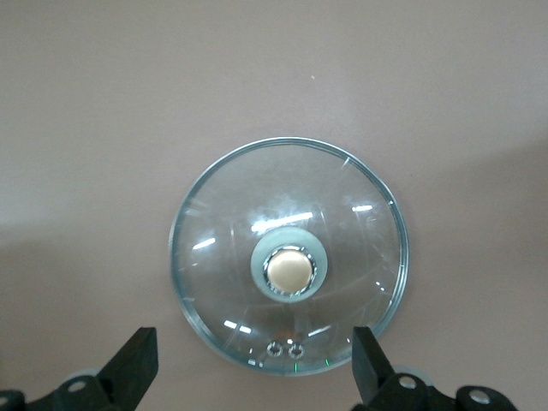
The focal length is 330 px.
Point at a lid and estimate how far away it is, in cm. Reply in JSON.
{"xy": [289, 248], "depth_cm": 29.0}
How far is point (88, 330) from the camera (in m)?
0.34
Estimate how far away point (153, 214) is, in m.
0.34
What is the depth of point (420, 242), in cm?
33.4
